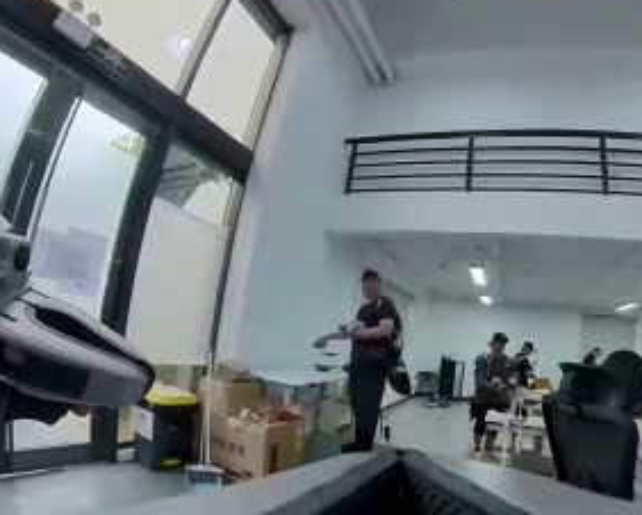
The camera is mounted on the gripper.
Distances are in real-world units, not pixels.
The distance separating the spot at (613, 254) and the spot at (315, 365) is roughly three hundred sixty-eight centimetres.
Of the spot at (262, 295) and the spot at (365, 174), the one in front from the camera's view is the spot at (262, 295).
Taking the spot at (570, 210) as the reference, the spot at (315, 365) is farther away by one hundred thirteen centimetres.
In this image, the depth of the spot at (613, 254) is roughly two hundred ninety-one centimetres.
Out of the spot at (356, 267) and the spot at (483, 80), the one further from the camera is the spot at (356, 267).
